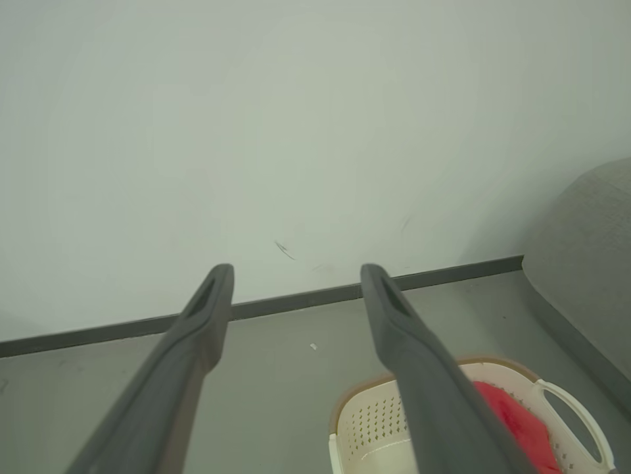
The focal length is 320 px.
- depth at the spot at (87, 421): 528 mm
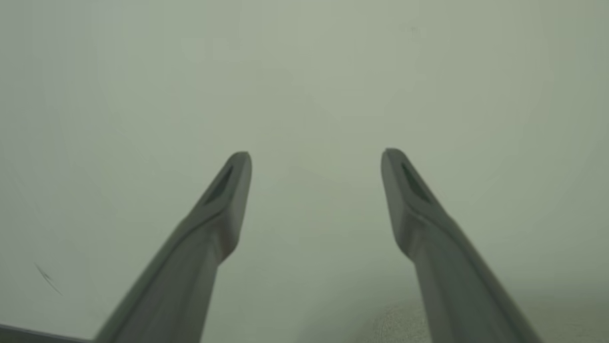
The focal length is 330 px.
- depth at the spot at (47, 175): 443 mm
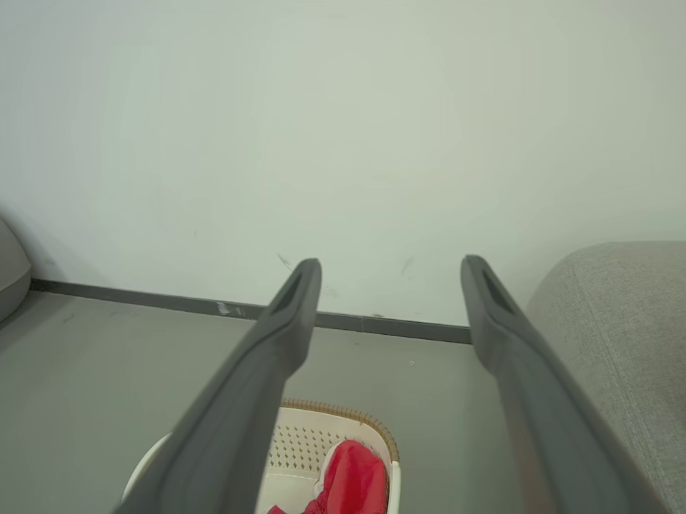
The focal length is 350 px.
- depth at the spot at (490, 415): 579 mm
